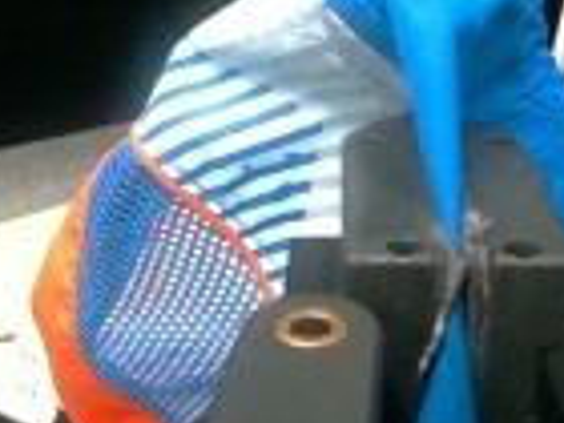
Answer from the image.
farther from camera: point column 251, row 143 or point column 118, row 114? Tell me briefly. My answer is point column 118, row 114.
Point column 62, row 90 is how far from the camera? Tell me briefly. 174.6 centimetres from the camera.
what is distance between point column 62, row 90 and point column 384, row 159
Tell me briefly. Estimated: 171.5 centimetres.
Compared with point column 195, row 6, is point column 529, row 416 closer to the camera? Yes
need distance point column 251, row 143 to point column 356, row 167
Tell me briefly. Close to 4.7 centimetres.
